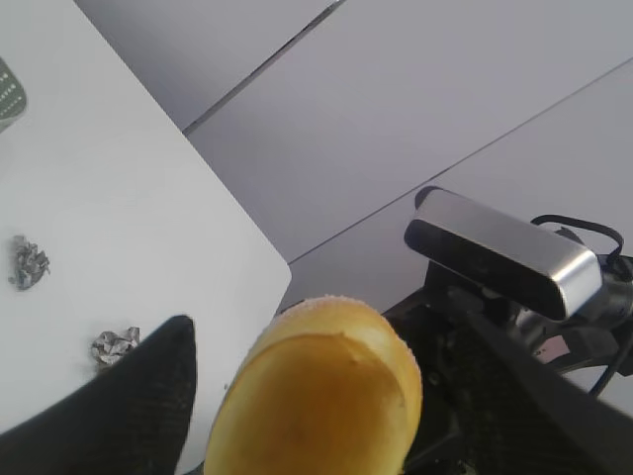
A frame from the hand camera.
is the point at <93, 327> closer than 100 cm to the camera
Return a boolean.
True

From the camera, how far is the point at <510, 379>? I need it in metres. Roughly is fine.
About 0.09 m from the camera.

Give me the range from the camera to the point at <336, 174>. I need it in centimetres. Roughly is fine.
Depth: 101 cm.

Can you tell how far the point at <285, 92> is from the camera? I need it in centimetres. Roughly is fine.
Estimated at 95 cm.

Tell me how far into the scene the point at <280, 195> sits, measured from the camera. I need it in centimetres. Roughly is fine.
Depth: 106 cm.

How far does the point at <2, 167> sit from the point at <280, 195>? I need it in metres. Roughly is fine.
About 0.62 m apart.

